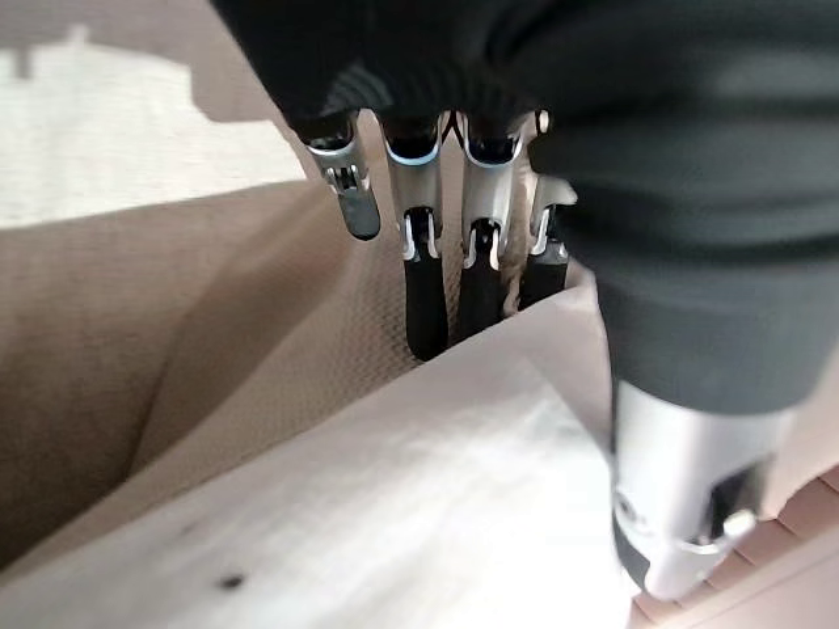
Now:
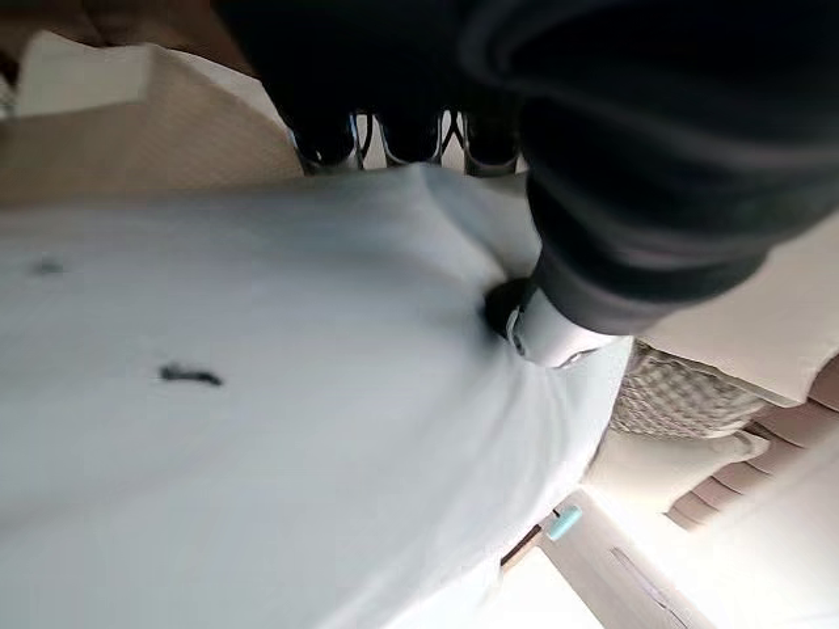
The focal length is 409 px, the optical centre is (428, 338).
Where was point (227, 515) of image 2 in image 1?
out of view
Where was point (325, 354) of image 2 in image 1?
out of view
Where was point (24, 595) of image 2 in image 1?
out of view
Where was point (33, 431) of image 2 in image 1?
out of view
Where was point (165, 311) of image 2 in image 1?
out of view
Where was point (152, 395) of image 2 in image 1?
out of view
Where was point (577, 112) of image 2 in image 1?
on the gripper
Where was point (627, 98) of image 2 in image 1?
on the gripper
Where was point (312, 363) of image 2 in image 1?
out of view
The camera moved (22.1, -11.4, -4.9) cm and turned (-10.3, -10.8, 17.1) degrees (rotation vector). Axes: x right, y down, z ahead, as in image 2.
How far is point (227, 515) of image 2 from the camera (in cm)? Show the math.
Same point in image 1: out of view, so can't triangulate
Estimated depth ≈ 11.7 cm
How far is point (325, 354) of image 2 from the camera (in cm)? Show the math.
Same point in image 1: out of view, so can't triangulate
Estimated depth ≈ 13.5 cm
